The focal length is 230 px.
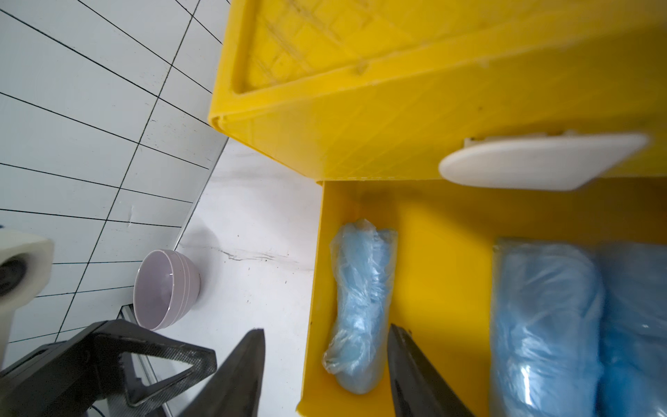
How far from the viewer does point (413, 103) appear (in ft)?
0.197

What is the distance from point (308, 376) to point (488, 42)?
17.6cm

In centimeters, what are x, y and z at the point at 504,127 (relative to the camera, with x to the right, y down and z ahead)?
(4.8, -2.0, 6.3)

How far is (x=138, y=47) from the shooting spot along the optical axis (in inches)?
13.85

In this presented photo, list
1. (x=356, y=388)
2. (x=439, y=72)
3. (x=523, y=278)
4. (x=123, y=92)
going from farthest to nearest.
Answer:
(x=123, y=92), (x=356, y=388), (x=523, y=278), (x=439, y=72)

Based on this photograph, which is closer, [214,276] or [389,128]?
[389,128]

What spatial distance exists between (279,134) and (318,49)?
3.0 centimetres

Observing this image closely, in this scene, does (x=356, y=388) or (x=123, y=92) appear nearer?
(x=356, y=388)

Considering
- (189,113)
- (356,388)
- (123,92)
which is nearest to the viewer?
(356,388)

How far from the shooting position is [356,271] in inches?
6.25

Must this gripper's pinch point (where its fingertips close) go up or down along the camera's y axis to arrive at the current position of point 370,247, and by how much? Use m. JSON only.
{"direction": "up", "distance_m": 0.026}

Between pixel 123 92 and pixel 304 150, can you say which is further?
pixel 123 92

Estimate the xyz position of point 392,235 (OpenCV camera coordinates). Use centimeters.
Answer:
(4.7, 1.8, 16.7)

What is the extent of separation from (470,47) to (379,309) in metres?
0.145

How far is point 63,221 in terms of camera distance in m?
0.376

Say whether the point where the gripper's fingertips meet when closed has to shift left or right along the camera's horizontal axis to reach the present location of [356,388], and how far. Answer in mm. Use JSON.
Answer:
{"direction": "right", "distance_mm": 20}

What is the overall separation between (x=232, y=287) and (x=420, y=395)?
1.163ft

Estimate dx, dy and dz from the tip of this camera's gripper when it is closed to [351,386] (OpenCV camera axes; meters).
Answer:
(0.016, 0.059, 0.059)

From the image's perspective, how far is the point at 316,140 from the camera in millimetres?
89

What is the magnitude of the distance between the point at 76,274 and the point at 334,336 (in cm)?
52.5

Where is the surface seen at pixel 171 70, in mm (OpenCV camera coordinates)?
(-262, -219, 396)

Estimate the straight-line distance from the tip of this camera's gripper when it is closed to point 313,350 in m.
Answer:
0.072

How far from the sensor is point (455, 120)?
0.064 meters

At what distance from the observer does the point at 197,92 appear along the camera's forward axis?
440mm

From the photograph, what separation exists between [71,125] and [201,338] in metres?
0.353

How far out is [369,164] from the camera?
104 millimetres

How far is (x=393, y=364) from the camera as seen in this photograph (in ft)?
0.299
